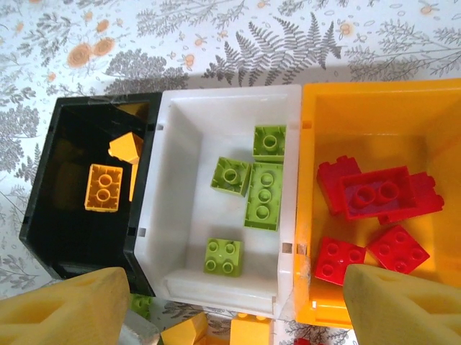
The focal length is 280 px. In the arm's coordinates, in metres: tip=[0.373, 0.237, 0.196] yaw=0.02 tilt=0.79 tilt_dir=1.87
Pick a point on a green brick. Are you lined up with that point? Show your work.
Green brick: at (231, 177)
Where the gripper would land if lowered straight down: (276, 269)
Error right in the image: about -0.046 m
Error up in the image: about 0.085 m
Image right, in the arm's axes = (cos(yaw), sin(yaw)) = (cos(0.02), sin(0.02)) = (1.000, 0.020)
Image up, in the arm's axes = (-sin(yaw), cos(yaw)) = (-0.020, 1.000)
Move = error right * image right + error up * image up = -0.046 * (1.000, 0.020) + 0.085 * (-0.020, 1.000) = (-0.048, 0.084) m
Target = tip + move = (0.373, 0.237) + (-0.048, 0.084) = (0.325, 0.321) m
Length of the move = sqrt((-0.048)^2 + 0.084^2) = 0.097 m
Lined up (within 0.02 m)? 0.097 >= 0.02, so no
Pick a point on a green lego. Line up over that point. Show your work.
Green lego: at (223, 256)
Where the gripper would land if lowered straight down: (276, 269)
Error right in the image: about -0.055 m
Error up in the image: about 0.011 m
Image right, in the arm's axes = (cos(yaw), sin(yaw)) = (cos(0.02), sin(0.02)) = (1.000, 0.020)
Image up, in the arm's axes = (-sin(yaw), cos(yaw)) = (-0.020, 1.000)
Move = error right * image right + error up * image up = -0.055 * (1.000, 0.020) + 0.011 * (-0.020, 1.000) = (-0.055, 0.010) m
Target = tip + move = (0.373, 0.237) + (-0.055, 0.010) = (0.318, 0.247) m
Length of the move = sqrt((-0.055)^2 + 0.010^2) = 0.056 m
Lined up before moving (within 0.02 m)? 0.056 >= 0.02, so no
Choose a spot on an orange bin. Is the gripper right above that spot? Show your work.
Orange bin: at (386, 125)
Where the gripper would land if lowered straight down: (276, 269)
Error right in the image: about 0.096 m
Error up in the image: about 0.116 m
Image right, in the arm's axes = (cos(yaw), sin(yaw)) = (cos(0.02), sin(0.02)) = (1.000, 0.020)
Image up, in the arm's axes = (-sin(yaw), cos(yaw)) = (-0.020, 1.000)
Move = error right * image right + error up * image up = 0.096 * (1.000, 0.020) + 0.116 * (-0.020, 1.000) = (0.094, 0.118) m
Target = tip + move = (0.373, 0.237) + (0.094, 0.118) = (0.467, 0.355) m
Length of the move = sqrt(0.094^2 + 0.118^2) = 0.151 m
Lined up (within 0.02 m)? 0.151 >= 0.02, so no
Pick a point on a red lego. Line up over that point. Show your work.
Red lego: at (336, 254)
Where the gripper would land if lowered straight down: (276, 269)
Error right in the image: about 0.041 m
Error up in the image: about 0.009 m
Image right, in the arm's axes = (cos(yaw), sin(yaw)) = (cos(0.02), sin(0.02)) = (1.000, 0.020)
Image up, in the arm's axes = (-sin(yaw), cos(yaw)) = (-0.020, 1.000)
Move = error right * image right + error up * image up = 0.041 * (1.000, 0.020) + 0.009 * (-0.020, 1.000) = (0.041, 0.010) m
Target = tip + move = (0.373, 0.237) + (0.041, 0.010) = (0.414, 0.247) m
Length of the move = sqrt(0.041^2 + 0.010^2) = 0.042 m
Lined up before moving (within 0.02 m)? 0.042 >= 0.02, so no
